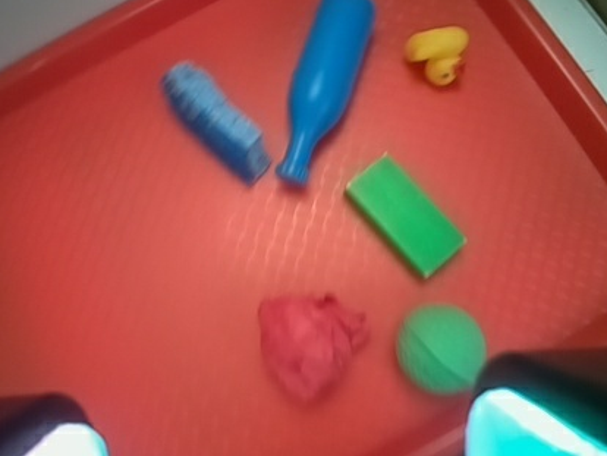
Is the smooth blue plastic bottle at (324, 75) more distant from the camera than 40 centimetres?

no

Depth reading at the red plastic tray at (581, 150)?

~27.3 centimetres

Give me the range from the camera to the blurry blue sponge at (213, 122).

~26.6 centimetres

Range to the spot at (425, 22)?

~28.9 centimetres

Work out how far the smooth blue plastic bottle at (324, 75) is from the red plastic tray at (581, 150).

~15.2 centimetres

Is the spot at (453, 440) more remote from the camera than the spot at (541, 9)?

no

From where this photo was taken, how far away is the spot at (293, 264)?

~26.6 centimetres

